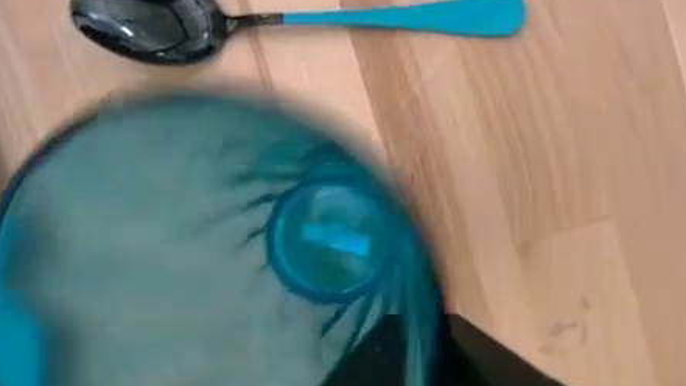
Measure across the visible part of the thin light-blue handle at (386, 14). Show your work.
Actual size ≈ 11.1 cm
Edge pixels: (285, 14), (525, 14)
Size in the image = 525 - 285 = 240 px
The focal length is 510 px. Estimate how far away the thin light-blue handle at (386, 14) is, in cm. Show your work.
Distance from the camera = focal length · actual size / size in the image = 510 · 11.1 / 240 = 23.6 cm
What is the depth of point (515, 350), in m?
0.244
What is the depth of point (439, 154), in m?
0.238
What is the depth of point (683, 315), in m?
0.236
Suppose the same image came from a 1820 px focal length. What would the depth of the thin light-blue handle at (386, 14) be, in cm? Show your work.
Distance from the camera = focal length · actual size / size in the image = 1820 · 11.1 / 240 = 84.2 cm
